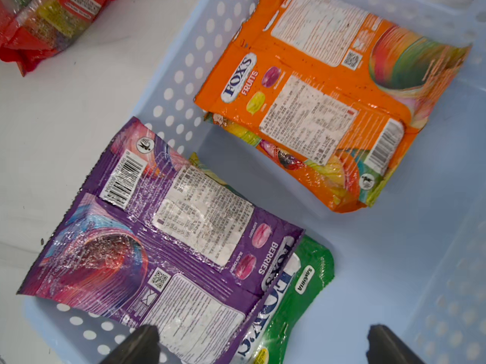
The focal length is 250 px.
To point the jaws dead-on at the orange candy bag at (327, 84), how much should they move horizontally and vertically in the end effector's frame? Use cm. 4.7 cm right and 7.1 cm up
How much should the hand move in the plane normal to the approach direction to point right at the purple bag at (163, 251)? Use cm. 7.2 cm left and 2.7 cm down
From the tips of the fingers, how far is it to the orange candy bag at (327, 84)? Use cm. About 16.9 cm
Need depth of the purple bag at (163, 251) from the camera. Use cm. About 18.2 cm
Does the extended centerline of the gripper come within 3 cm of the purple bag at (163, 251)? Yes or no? No
